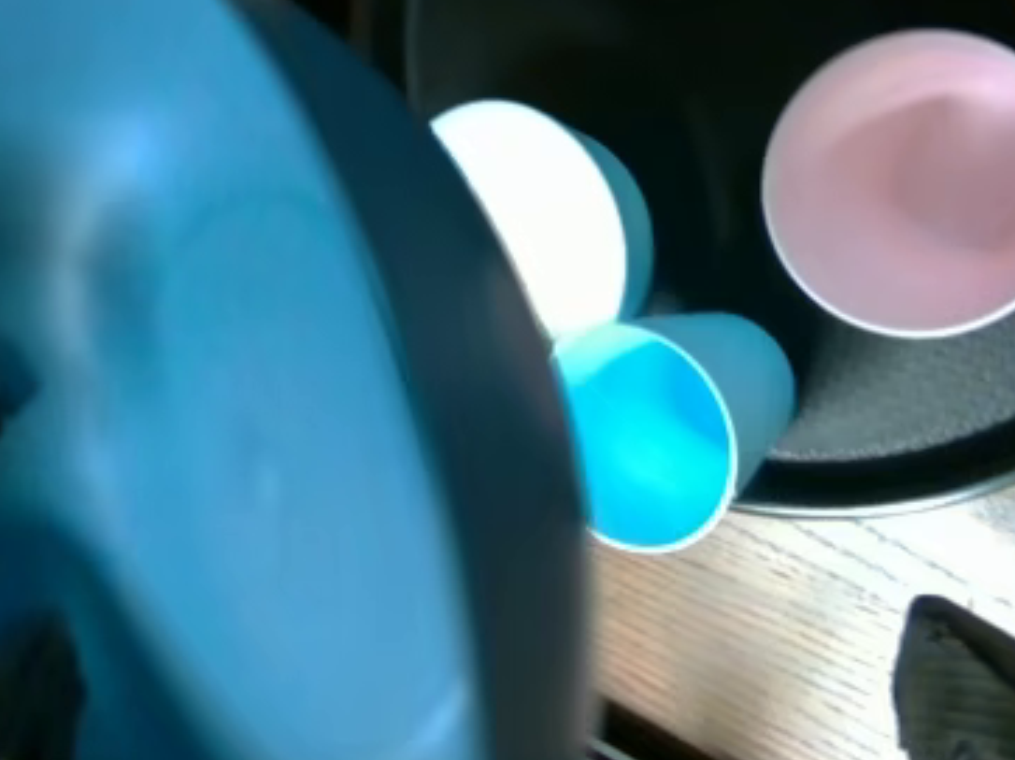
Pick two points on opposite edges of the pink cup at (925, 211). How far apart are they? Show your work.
True size ≈ 7.5 cm
Edge pixels: (925, 32), (925, 337)
Size in the image = 337 − 32 = 305 px
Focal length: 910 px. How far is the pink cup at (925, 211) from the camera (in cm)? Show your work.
Distance from the camera = focal length × true size ÷ size in the image = 910 × 7.5 ÷ 305 = 22.4 cm
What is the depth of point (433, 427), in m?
0.085
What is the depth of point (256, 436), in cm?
17.1
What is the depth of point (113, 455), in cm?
21.5
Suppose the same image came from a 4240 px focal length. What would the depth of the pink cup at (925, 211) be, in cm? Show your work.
Distance from the camera = focal length × true size ÷ size in the image = 4240 × 7.5 ÷ 305 = 104.3 cm
